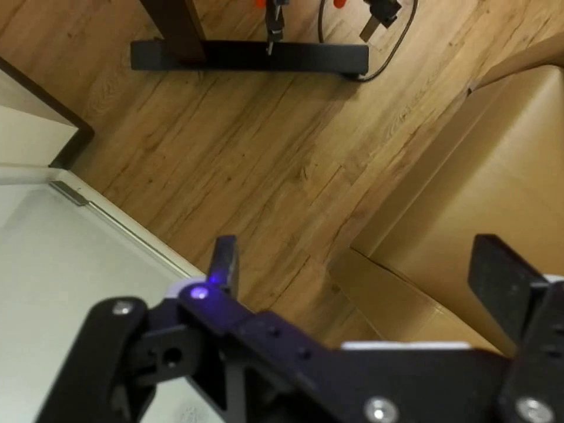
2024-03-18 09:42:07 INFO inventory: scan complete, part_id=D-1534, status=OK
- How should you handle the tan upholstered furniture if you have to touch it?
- Press on it gently with the flat of the fingers, since hard edges or screws could scratch its smooth covering.
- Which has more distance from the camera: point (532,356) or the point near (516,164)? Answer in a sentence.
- Comparing point (532,356) and the point near (516,164), the more distant object is the point near (516,164).
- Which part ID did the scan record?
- The part ID is D-1534.
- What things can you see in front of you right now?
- I can see a wood-look floor, a tan padded piece of furniture, a whitish panel with a pale frame, a dark stand with a cable beside it, and parts of my black gripper.
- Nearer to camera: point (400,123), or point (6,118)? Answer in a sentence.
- Looking at point (400,123) and point (6,118), the camera sits closer to point (6,118).
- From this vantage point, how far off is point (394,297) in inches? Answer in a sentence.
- Point (394,297) is at a depth of 31.5 inches.
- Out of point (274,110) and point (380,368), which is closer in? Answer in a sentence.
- Point (274,110) and point (380,368) differ in depth, and the closer of them is point (380,368).
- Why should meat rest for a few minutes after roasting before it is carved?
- Resting helps the meat keep more of its juices when it is cut.
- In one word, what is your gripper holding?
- Nothing
